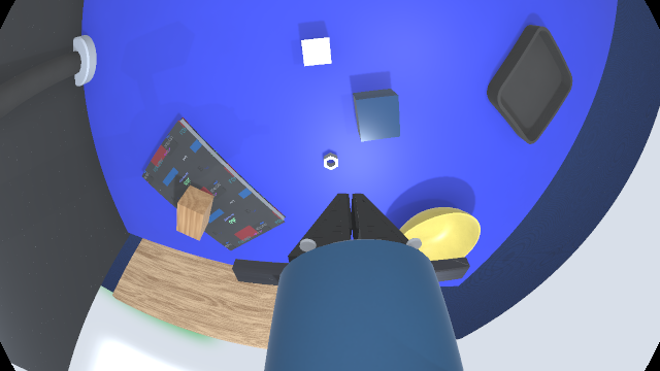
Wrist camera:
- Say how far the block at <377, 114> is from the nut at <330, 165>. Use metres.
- About 0.103 m.
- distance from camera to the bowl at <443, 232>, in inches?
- About 16.2 in.
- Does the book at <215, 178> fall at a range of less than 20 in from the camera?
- Yes.
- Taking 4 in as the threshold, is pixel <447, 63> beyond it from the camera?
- Yes.
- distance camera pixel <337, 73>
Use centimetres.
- About 24.6 cm.
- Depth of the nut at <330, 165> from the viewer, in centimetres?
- About 31.6 cm.
